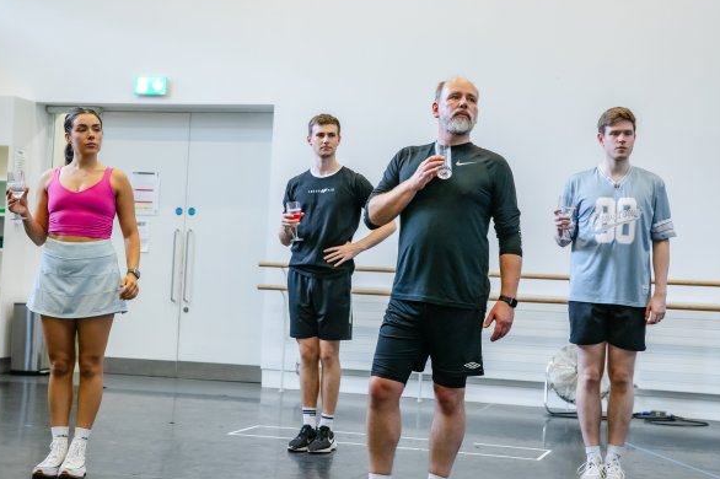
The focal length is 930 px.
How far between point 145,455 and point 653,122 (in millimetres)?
4793

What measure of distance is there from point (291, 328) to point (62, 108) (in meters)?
4.74

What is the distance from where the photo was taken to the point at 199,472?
4.09 meters

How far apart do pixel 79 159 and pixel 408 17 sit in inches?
174

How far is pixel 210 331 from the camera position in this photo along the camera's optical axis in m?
8.37

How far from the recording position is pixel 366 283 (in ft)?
25.6

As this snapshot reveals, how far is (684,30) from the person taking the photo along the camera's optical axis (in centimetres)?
732

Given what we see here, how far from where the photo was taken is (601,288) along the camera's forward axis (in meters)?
4.15

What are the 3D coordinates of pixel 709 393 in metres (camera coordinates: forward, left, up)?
(7.13, -2.66, -1.17)

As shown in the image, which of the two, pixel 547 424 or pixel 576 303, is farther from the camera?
pixel 547 424

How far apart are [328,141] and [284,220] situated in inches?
19.5

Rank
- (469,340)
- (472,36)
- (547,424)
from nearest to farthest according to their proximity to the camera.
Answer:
(469,340) < (547,424) < (472,36)

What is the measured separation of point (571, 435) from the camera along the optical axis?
19.2ft

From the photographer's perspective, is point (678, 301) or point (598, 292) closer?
point (598, 292)

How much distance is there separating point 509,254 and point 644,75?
4.61m

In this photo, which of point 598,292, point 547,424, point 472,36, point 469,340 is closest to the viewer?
point 469,340

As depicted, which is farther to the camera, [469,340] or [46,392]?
[46,392]

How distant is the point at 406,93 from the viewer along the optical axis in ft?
25.6

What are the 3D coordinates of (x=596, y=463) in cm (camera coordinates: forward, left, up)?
(413, -104, -99)

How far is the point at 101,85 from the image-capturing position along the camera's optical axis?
839cm

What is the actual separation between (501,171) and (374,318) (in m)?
4.58

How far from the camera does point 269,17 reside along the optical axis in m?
8.08

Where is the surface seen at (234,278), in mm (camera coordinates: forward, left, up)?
(8338, 1123, -345)
